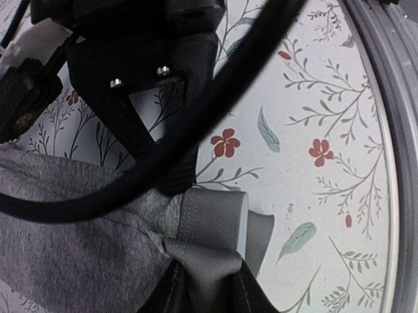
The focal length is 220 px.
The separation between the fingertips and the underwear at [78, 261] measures 0.070 m.
